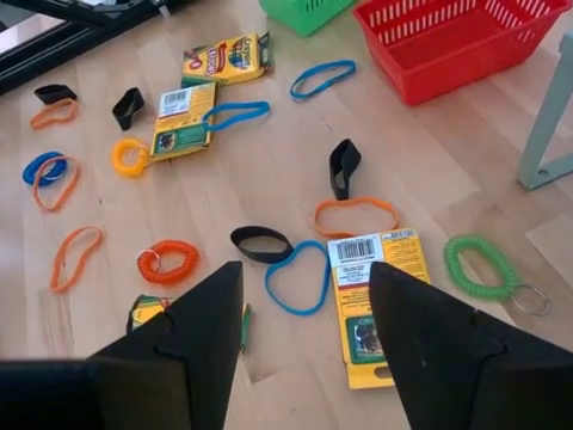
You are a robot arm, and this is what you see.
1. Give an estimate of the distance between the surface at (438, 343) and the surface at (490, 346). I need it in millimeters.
Looks like 11 mm.
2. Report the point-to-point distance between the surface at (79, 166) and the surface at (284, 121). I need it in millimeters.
My estimate is 251 mm.
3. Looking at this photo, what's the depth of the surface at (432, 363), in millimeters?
It's 75 mm away.
